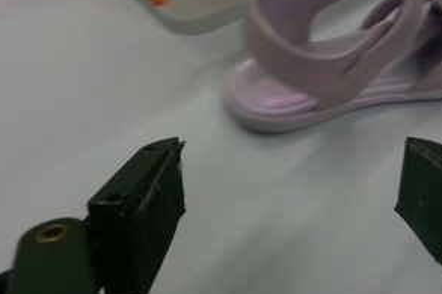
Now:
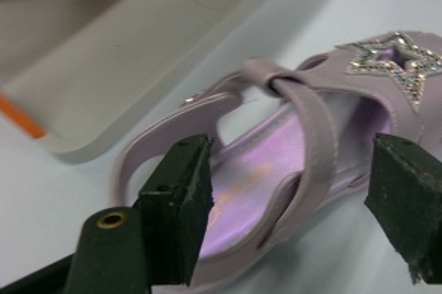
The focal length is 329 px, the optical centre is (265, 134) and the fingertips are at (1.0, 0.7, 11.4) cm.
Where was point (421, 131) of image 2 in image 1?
out of view
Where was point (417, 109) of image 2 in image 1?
out of view
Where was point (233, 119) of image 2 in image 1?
[325, 27]
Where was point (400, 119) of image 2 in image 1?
out of view
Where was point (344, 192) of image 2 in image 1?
[398, 96]
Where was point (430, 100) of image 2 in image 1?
out of view
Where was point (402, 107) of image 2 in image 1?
out of view
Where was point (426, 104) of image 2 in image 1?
out of view
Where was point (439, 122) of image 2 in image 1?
out of view
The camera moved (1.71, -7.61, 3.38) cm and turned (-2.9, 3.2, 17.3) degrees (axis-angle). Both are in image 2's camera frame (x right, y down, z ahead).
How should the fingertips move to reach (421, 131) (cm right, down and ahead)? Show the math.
Match in image 1: out of view, so can't triangulate
Depth ≈ 12.4 cm
Right of the camera = (x - centre x) * depth / focal length = (421 - 265) * 12.4 / 329 = 5.9 cm
Down from the camera = (y - centre y) * depth / focal length = (131 - 134) * 12.4 / 329 = -0.1 cm
Offset = (right, down, depth) - fingertips = (5.9, -0.1, 12.4) - (1.0, 0.7, 11.4) = (4.9, -0.8, 1.0) cm
Would the fingertips close on that exact spot? maybe
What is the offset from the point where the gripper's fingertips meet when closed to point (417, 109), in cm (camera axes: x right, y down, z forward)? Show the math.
Match in image 1: out of view, so can't triangulate
Depth ≈ 12.8 cm
Right of the camera = (x - centre x) * depth / focal length = (417 - 265) * 12.8 / 329 = 5.9 cm
Down from the camera = (y - centre y) * depth / focal length = (109 - 134) * 12.8 / 329 = -1.0 cm
Offset = (right, down, depth) - fingertips = (5.9, -1.0, 12.8) - (1.0, 0.7, 11.4) = (4.9, -1.7, 1.4) cm
Would the fingertips close on that exact spot? no
